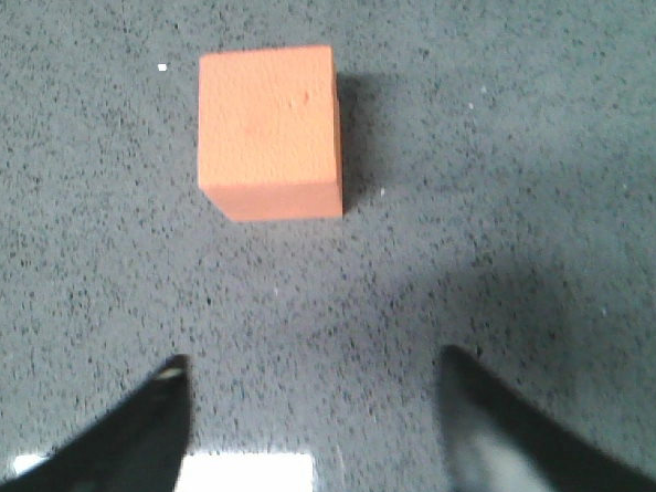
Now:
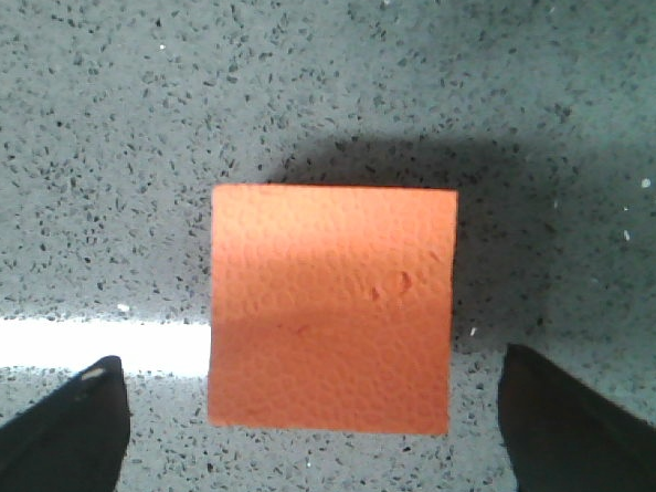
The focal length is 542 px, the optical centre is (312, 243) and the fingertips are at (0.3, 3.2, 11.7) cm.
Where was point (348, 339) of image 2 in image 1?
[276, 131]
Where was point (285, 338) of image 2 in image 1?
[241, 134]
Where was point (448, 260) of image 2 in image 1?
[329, 83]
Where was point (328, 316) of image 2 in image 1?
[265, 120]
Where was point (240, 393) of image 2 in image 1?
[216, 165]
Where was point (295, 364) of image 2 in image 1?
[247, 147]
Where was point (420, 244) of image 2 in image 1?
[313, 76]
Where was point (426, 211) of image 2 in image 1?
[315, 58]
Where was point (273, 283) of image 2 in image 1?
[233, 105]
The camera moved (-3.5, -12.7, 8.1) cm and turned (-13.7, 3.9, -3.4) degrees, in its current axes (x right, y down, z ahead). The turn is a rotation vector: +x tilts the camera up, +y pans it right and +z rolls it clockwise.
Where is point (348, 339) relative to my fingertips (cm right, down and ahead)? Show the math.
In image 1: (276, 131)
Lens distortion: small
Corrected for the turn = (276, 131) rotated by (13.7, -3.9, 3.4) degrees = (245, -19)
Shift in y = -19 - 339 = -358 px
Pixels from centre = -19 - 243 = -262 px
Depth = (focal length × move down - pixels from centre × move ahead) / shift = (542 × (-12.7) - (-262) × 8.1) / (-358) = (-6883.4 - (-2122.2)) / (-358) = -4761.2 / (-358) = 13.3 cm
Right of the camera = (x - centre x) × depth / focal length = (348 - 312) × 13.3 / 542 = 0.9 cm
Down from the camera = (y - centre y) × depth / focal length = (339 - 243) × 13.3 / 542 = 2.4 cm
From the fingertips = (right, down, depth) - fingertips = (0.9, 2.4, 13.3) - (0.3, 3.2, 11.7) = (0.6, -0.8, 1.6) cm
Between the fingers? no
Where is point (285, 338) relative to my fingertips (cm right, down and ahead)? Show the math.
In image 1: (241, 134)
Lens distortion: small
Corrected for the turn = (241, 134) rotated by (13.7, -3.9, 3.4) degrees = (207, -19)
Shift in y = -19 - 338 = -357 px
Pixels from centre = -19 - 243 = -262 px
Depth = (focal length × move down - pixels from centre × move ahead) / shift = (542 × (-12.7) - (-262) × 8.1) / (-357) = (-6883.4 - (-2122.2)) / (-357) = -4761.2 / (-357) = 13.3 cm
Right of the camera = (x - centre x) × depth / focal length = (285 - 312) × 13.3 / 542 = -0.7 cm
Down from the camera = (y - centre y) × depth / focal length = (338 - 243) × 13.3 / 542 = 2.3 cm
From the fingertips = (right, down, depth) - fingertips = (-0.7, 2.3, 13.3) - (0.3, 3.2, 11.7) = (-1.0, -0.9, 1.6) cm
Between the fingers? no
